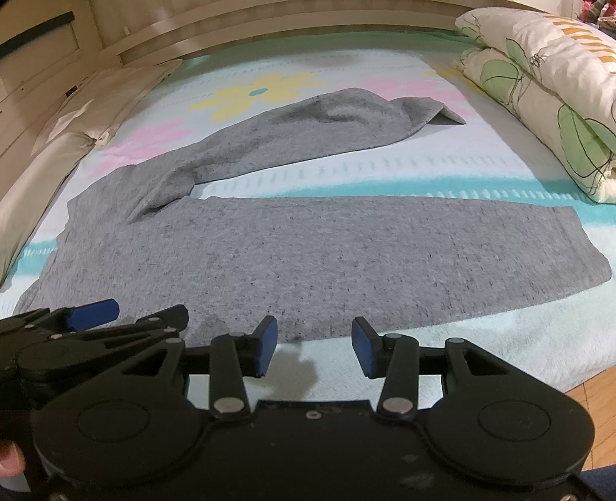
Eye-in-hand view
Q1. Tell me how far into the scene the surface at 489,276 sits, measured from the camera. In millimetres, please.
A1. Its depth is about 258 millimetres.

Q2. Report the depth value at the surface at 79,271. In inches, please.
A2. Estimated at 12 inches.

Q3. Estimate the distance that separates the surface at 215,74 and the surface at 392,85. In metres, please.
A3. Around 0.58 metres, point to point.

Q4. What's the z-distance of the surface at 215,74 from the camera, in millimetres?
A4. Close to 761 millimetres.

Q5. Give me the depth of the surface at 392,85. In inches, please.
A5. Looks like 22 inches.

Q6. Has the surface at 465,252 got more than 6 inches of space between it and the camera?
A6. Yes.

